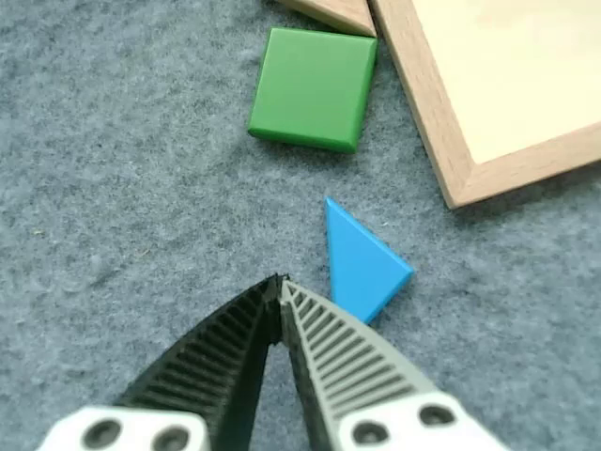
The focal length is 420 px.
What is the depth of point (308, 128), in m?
0.13
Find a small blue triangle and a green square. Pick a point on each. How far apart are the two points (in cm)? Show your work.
Small blue triangle: pixel (368, 272), depth ≈ 12.5 cm
Green square: pixel (315, 72), depth ≈ 13.3 cm
Gap in the image plane ≈ 6.3 cm
Depth gap = 13.3 − 12.5 = 0.8 cm
Straight-line distance = √(gap in the image plane² + depth gap²) = √(6.3² + 0.8²) = 6.4 cm
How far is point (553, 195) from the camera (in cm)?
12.7
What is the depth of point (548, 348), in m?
0.12
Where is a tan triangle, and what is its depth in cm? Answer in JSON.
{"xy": [349, 16], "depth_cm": 13.2}
